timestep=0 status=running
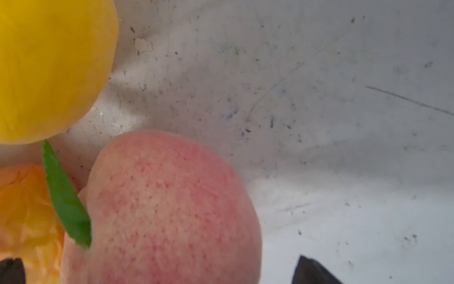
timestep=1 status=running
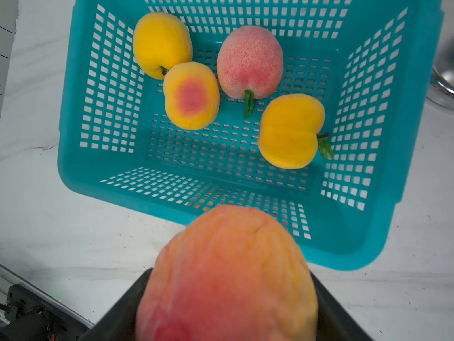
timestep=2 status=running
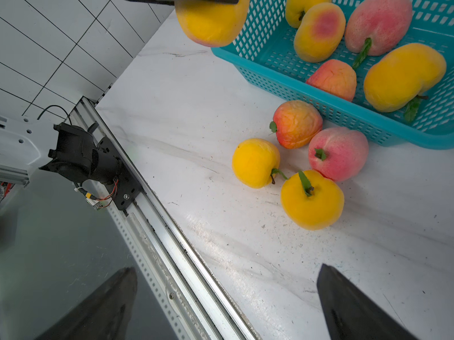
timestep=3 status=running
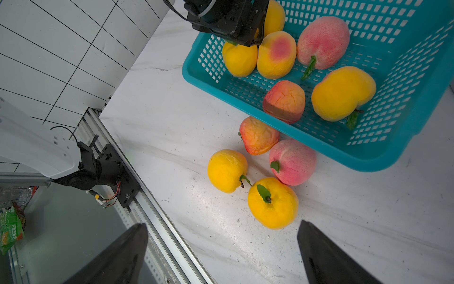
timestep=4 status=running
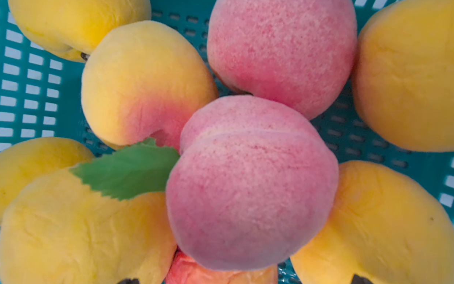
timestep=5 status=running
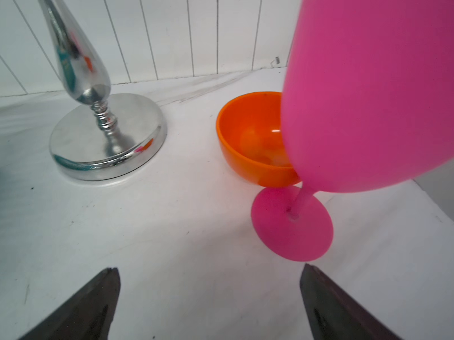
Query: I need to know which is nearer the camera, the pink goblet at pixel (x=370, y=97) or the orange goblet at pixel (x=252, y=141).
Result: the pink goblet
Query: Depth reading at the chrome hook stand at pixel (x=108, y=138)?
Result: approximately 22.2 centimeters
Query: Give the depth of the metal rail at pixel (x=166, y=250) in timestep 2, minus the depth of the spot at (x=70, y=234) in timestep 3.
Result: -11.4 centimeters
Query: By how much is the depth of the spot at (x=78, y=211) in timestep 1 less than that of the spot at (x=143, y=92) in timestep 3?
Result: 15.0 centimeters
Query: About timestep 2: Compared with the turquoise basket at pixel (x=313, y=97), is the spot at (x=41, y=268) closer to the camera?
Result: no
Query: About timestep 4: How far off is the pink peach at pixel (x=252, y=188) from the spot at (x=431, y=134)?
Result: approximately 8.7 centimeters
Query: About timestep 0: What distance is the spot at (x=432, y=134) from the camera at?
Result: approximately 13.4 centimeters
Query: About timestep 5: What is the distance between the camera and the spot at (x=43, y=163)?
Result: approximately 22.4 centimeters
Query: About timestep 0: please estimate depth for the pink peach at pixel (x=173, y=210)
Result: approximately 8.2 centimeters
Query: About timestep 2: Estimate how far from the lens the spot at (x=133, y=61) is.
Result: approximately 56.6 centimeters
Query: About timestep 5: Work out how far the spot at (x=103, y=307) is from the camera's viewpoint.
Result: approximately 8.0 centimeters
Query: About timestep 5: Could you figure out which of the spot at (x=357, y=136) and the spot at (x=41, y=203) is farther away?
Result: the spot at (x=41, y=203)
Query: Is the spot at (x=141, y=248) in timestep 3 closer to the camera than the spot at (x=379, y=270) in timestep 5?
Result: yes
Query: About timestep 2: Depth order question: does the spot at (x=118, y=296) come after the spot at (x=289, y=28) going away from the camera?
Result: no
